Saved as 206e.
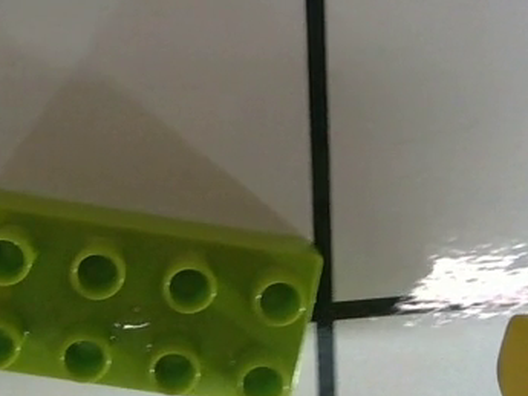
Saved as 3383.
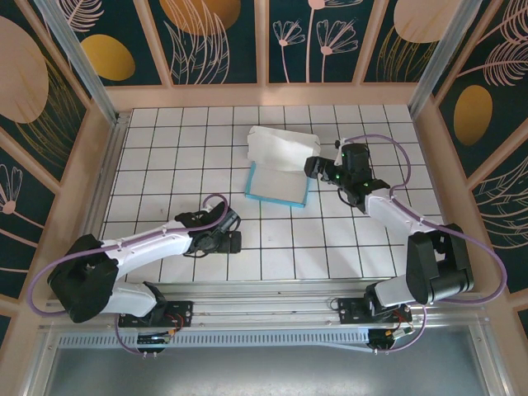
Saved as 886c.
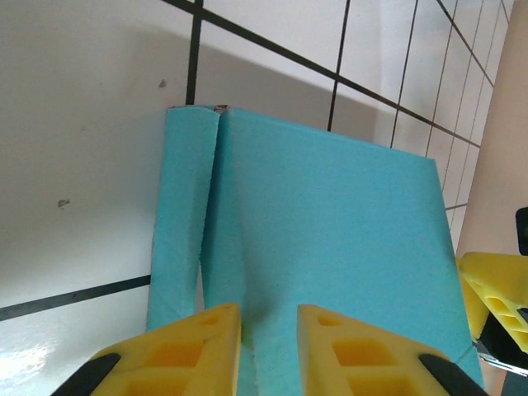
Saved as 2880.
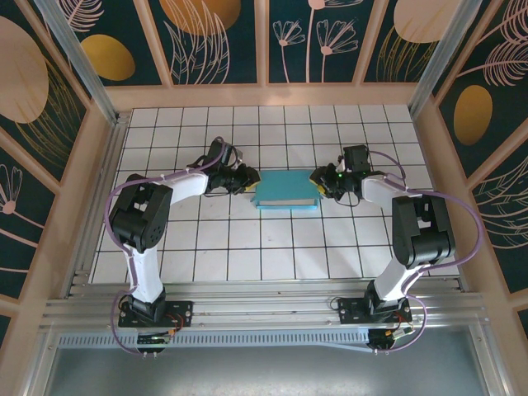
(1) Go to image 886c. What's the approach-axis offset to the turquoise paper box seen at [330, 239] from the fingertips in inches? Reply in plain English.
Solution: Looking down the gripper's axis, the fingertips are behind the turquoise paper box seen at [330, 239] by 1.6 inches.
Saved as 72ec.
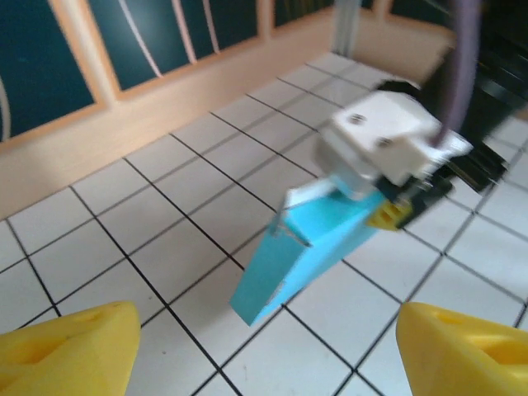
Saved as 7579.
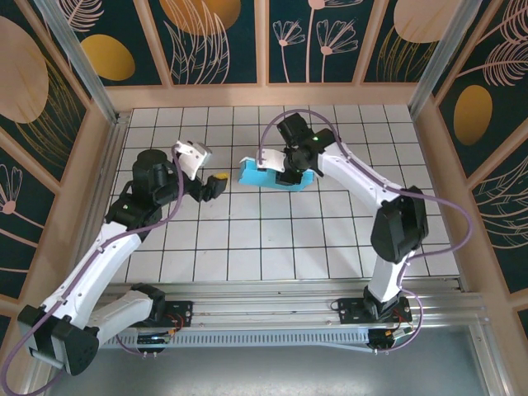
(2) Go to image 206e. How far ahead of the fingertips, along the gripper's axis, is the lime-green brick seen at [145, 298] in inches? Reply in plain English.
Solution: In the gripper's forward direction, the gap from the tips to the lime-green brick seen at [145, 298] measures 0.6 inches.
